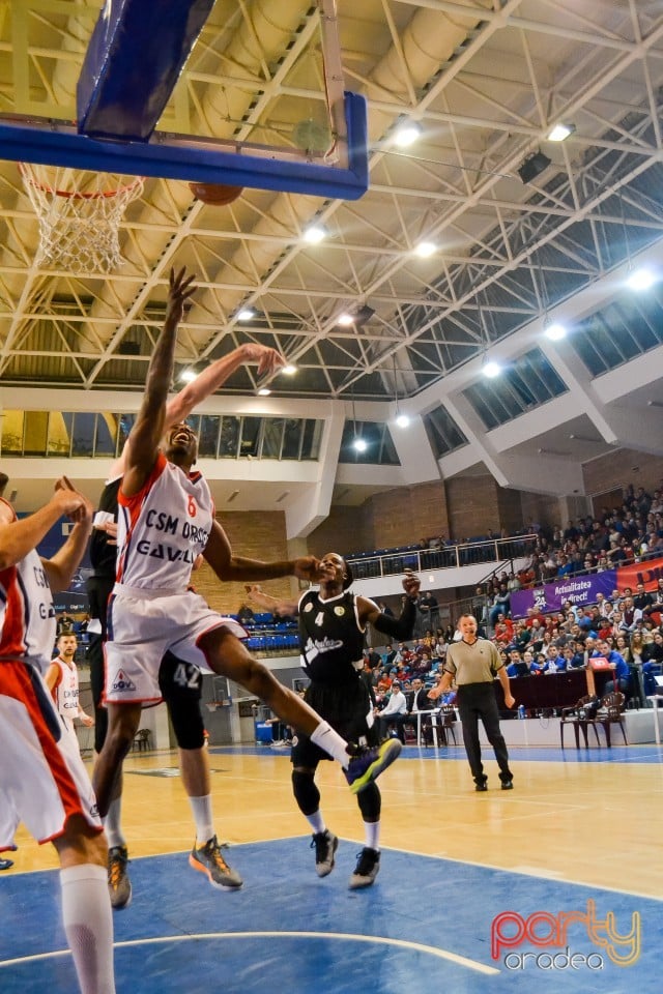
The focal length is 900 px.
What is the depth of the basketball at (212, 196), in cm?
519.9
